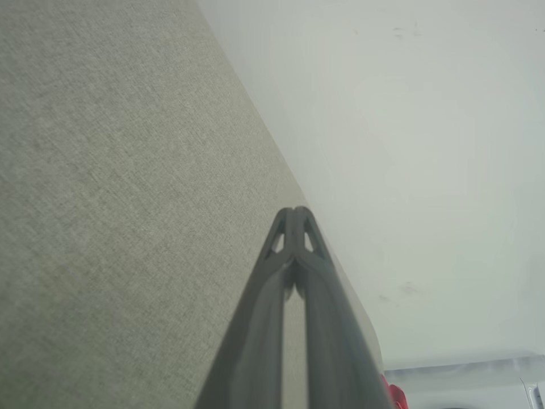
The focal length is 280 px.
From the look of it, point <523, 243> is 679 mm from the camera.
Seen from the camera, of point <338, 310> and point <469, 171> the further one is point <469, 171>.
Comparing point <90, 209> and point <410, 360>, the more distant object is point <410, 360>.
From where the picture was taken, point <196, 332> is about 204 mm away.
In this image, the depth of point <461, 19> is roughly 442 mm.
The direct distance between point <469, 171> and point <196, 332> works out to 668 mm.
